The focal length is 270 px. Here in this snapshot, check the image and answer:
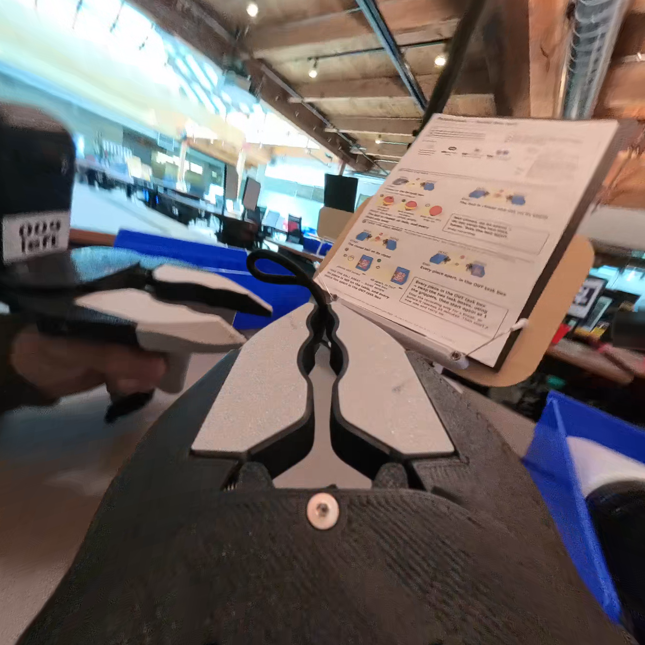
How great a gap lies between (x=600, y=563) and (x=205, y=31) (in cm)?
627.1

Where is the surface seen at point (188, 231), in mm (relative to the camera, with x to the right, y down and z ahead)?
(-505, -342, 1019)

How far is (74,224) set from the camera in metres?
0.61

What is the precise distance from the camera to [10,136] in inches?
5.12

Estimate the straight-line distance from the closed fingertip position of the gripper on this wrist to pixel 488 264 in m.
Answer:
0.33

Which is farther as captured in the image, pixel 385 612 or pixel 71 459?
pixel 71 459

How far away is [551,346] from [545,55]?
9.043 ft

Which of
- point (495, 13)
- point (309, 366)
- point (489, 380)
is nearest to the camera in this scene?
point (309, 366)

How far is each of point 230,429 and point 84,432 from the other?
219 mm

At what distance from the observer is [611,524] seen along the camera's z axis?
5.52 inches

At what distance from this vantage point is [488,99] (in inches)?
156.87

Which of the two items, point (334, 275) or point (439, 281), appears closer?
point (439, 281)

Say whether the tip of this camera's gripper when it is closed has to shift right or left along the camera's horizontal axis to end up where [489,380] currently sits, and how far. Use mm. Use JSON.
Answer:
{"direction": "right", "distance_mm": 198}

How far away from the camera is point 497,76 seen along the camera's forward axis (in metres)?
2.67

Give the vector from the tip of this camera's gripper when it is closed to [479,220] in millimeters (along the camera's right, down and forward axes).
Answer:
(230, -141, 253)

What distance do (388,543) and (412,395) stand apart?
3.9cm

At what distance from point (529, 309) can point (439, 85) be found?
0.75 m

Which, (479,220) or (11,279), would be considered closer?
(11,279)

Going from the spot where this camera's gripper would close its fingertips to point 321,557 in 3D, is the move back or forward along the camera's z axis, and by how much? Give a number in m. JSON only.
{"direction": "back", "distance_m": 0.100}

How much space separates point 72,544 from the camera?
0.480 feet

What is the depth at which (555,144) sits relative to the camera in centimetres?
41.6

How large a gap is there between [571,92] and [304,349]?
3825mm

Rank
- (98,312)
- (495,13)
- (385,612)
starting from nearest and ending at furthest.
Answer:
(385,612)
(98,312)
(495,13)

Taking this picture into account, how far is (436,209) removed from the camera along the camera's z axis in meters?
0.43

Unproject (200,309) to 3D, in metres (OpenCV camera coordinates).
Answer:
(-0.089, -0.009, 0.197)

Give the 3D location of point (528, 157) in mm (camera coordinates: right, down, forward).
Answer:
(320, -256, 420)

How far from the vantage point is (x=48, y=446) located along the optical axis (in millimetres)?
190
